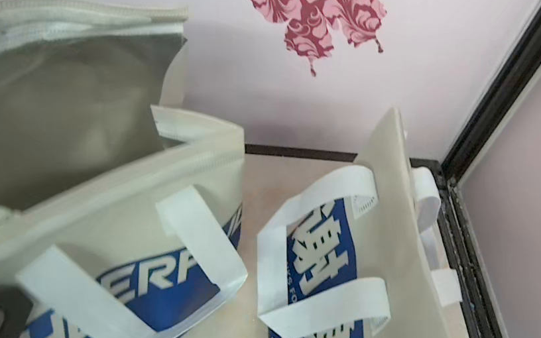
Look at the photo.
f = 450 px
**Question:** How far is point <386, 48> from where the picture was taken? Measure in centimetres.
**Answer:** That's 57 centimetres.

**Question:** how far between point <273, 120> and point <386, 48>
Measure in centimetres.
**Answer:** The distance is about 19 centimetres.

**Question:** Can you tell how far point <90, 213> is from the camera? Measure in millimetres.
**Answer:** Roughly 283 millimetres from the viewpoint.

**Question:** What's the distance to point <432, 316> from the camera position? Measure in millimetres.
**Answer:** I'd say 245 millimetres.

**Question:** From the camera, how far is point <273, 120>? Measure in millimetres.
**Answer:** Approximately 660 millimetres.

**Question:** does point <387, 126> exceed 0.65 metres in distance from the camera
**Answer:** No

